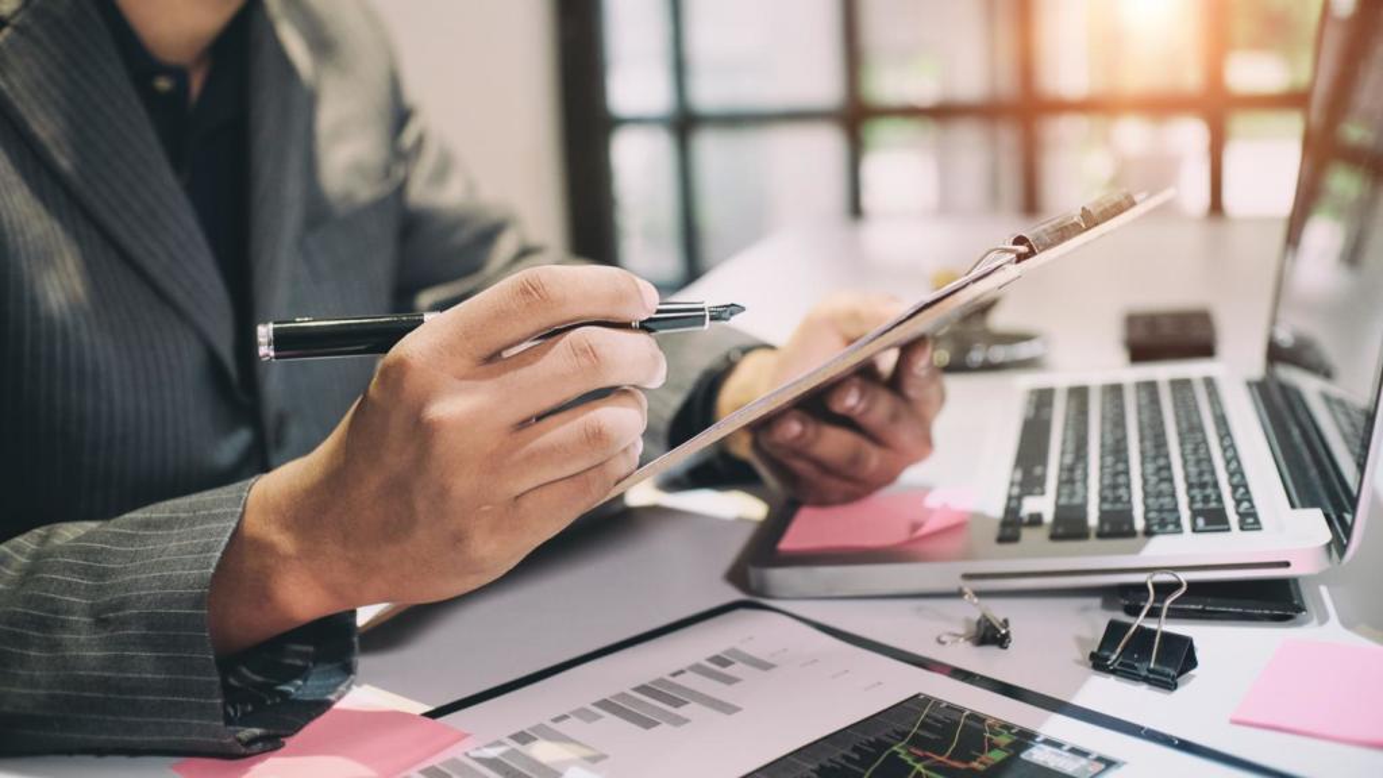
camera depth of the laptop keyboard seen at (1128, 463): 0.731 metres
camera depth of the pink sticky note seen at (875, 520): 0.736 metres
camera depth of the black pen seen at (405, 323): 0.608 metres
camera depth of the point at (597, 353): 0.586 metres
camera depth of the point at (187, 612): 0.616 metres
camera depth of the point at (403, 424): 0.581 metres
